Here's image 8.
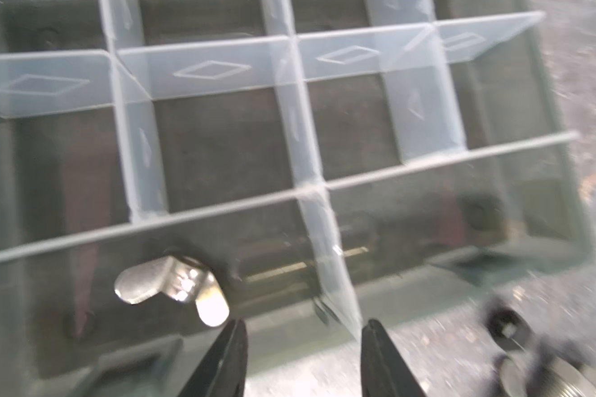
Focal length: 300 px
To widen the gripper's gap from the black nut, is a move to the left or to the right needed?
left
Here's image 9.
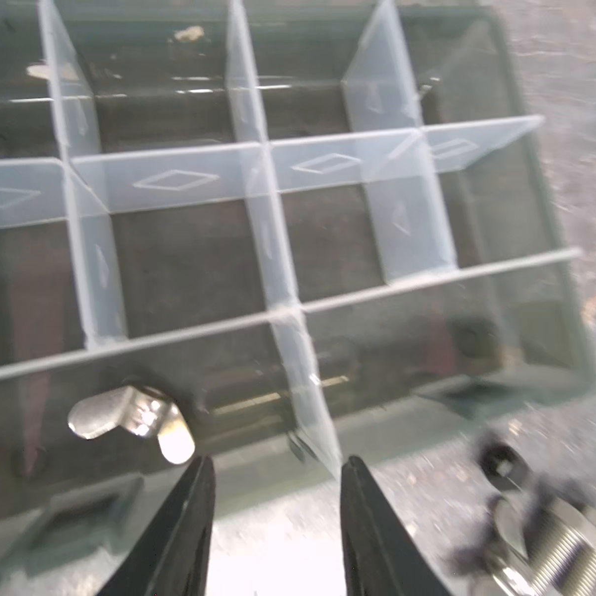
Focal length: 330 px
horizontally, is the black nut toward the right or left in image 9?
right
